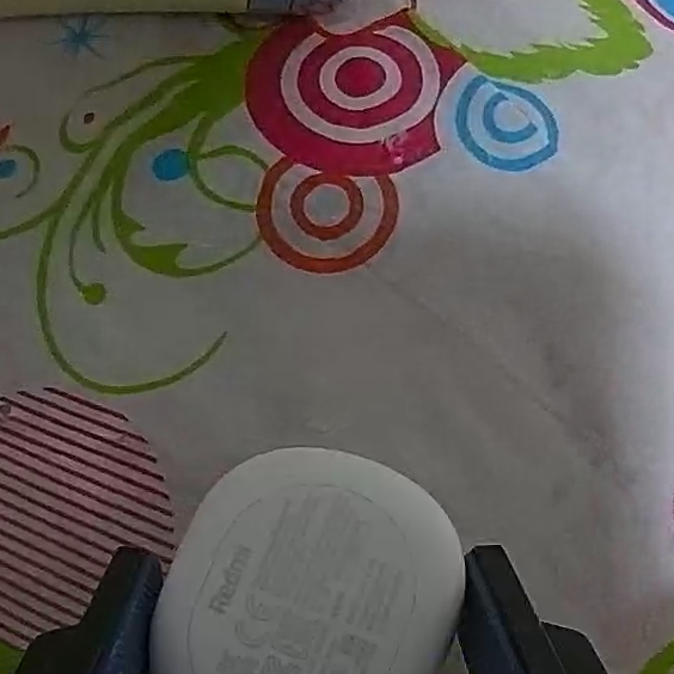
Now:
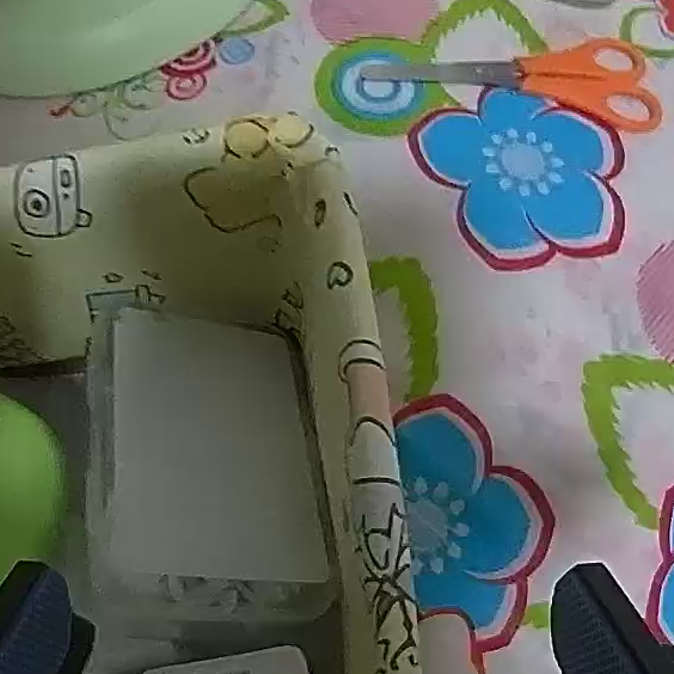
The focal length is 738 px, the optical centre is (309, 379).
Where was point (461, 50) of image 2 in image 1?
out of view
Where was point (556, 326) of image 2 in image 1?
out of view
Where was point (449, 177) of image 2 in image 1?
out of view
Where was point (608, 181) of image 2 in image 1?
out of view
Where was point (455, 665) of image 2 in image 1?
out of view
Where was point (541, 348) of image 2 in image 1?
out of view
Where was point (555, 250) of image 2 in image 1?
out of view
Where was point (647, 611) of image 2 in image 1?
out of view
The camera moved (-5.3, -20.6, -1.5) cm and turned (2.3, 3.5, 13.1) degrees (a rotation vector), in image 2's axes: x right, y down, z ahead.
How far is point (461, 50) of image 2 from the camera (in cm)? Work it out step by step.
Match in image 1: out of view, so can't triangulate
Depth ≈ 29.4 cm
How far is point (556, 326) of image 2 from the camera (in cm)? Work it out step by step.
Match in image 1: out of view, so can't triangulate
Depth ≈ 24.5 cm
